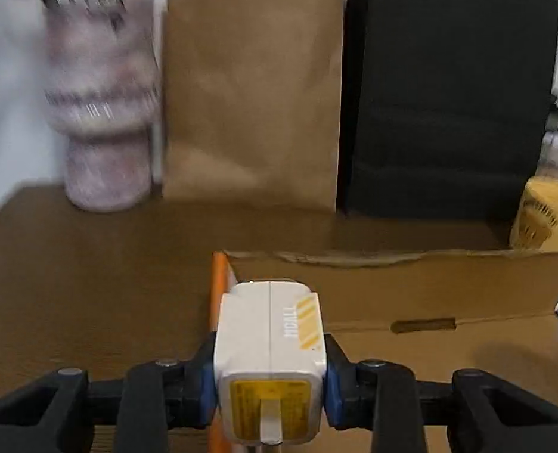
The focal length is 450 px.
Question: Let me know the depth of the point at (391, 374).
Answer: 0.099 meters

Question: From where this photo was taken, how far away is the point at (222, 284)?
Answer: 0.264 meters

Question: Compare the depth of the point at (368, 109) and the point at (229, 418). Which is farther?
Answer: the point at (368, 109)

Question: Can you see whether the point at (233, 411) or the point at (182, 319) is farther from the camera?
Answer: the point at (182, 319)

Question: What's the z-distance of the point at (301, 229) from the camera?
Answer: 0.486 meters

Question: Between the point at (301, 229) and the point at (229, 418), what's the distance?
Answer: 0.370 meters

Question: For the log: distance between the point at (391, 374) and the point at (233, 411)?
Answer: 0.049 meters

